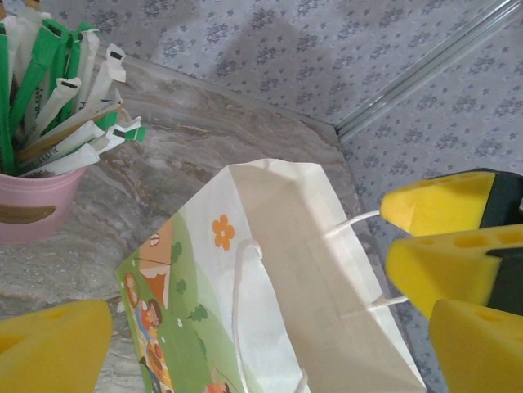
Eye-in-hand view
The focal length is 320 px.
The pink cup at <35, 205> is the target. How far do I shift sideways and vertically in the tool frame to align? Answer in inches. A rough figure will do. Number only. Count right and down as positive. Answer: -8, 2
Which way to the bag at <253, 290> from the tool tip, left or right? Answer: left
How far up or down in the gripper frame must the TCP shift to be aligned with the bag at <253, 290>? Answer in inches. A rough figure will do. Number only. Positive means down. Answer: 3
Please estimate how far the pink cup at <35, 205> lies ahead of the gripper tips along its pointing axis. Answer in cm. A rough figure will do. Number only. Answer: 18
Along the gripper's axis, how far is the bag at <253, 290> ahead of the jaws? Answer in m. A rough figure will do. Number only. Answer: 0.09
